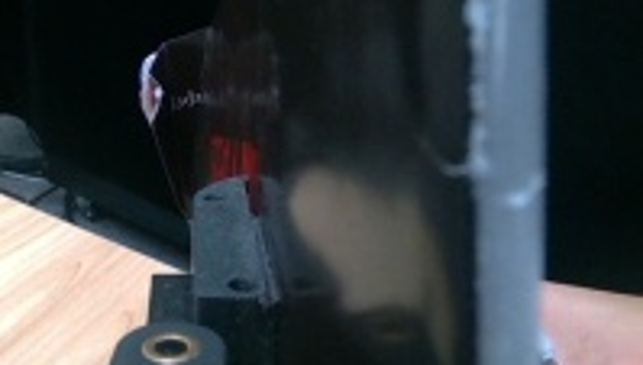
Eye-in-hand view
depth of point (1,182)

About 62.3 inches.

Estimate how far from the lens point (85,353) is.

About 16.7 inches.

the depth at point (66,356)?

About 16.4 inches.

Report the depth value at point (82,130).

About 59.9 inches.

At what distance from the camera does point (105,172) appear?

About 60.6 inches.

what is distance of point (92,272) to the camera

About 19.5 inches.

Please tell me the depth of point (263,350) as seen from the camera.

About 3.5 inches.

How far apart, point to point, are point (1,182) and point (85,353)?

About 51.8 inches.

